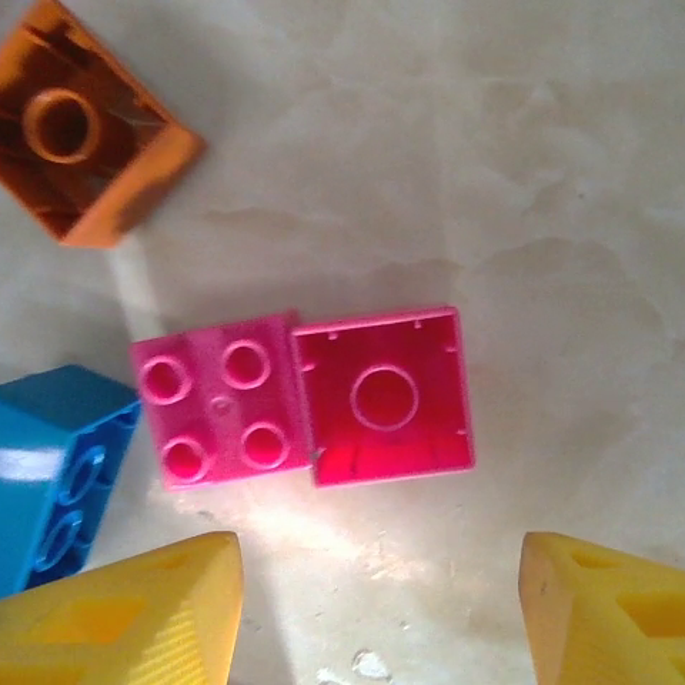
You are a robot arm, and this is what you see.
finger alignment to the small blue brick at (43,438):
left: 0.061 m, up: 0.014 m
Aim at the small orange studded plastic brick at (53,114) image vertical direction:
up
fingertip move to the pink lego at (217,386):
left: 0.032 m, up: 0.018 m, forward: 0.027 m
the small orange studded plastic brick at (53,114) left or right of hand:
left
